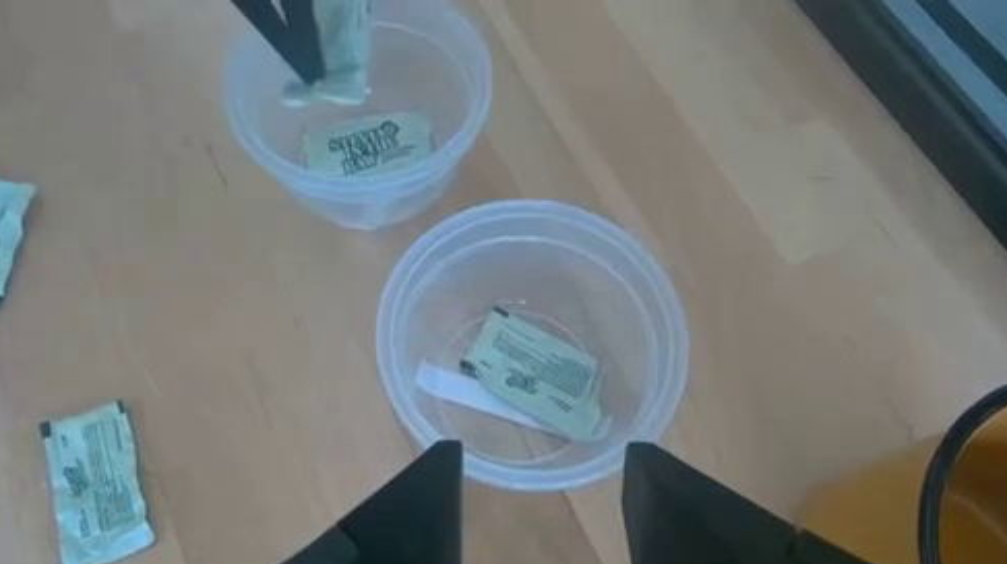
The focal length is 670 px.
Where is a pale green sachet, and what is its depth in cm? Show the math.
Location: (106, 534)
Edges: (52, 496), (137, 479)
Size in the image = sqrt((137 - 52)^2 + (496 - 479)^2) = 87 px
Actual size: about 3.2 cm
Distance = focal length * actual size / size in the image = 670 * 3.2 / 87 = 24.6 cm
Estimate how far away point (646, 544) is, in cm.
9.1
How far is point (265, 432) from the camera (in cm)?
26.1
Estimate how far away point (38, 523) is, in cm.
24.5
